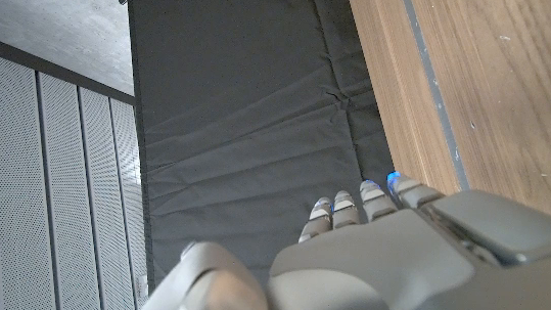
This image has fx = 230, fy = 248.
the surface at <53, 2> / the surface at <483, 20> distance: 1.487 m.
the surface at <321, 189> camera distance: 0.622 m.
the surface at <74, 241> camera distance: 1.196 m.
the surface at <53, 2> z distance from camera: 1.041 m.
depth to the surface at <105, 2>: 1.087 m.
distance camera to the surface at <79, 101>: 1.414 m.
